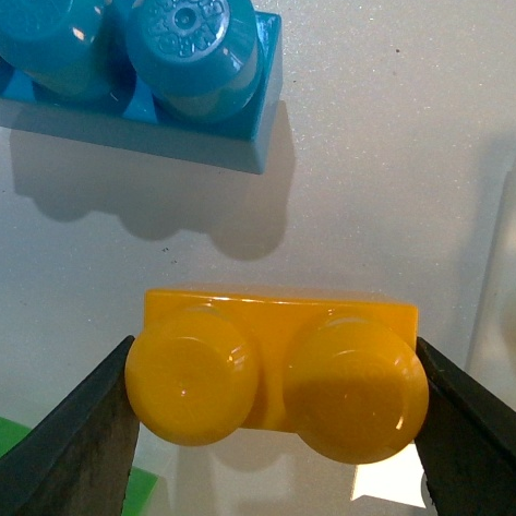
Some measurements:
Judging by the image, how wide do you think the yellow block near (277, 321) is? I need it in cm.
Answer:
roughly 2.9 cm
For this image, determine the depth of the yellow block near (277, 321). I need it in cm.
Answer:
roughly 9.5 cm
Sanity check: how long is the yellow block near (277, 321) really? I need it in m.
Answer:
roughly 0.057 m
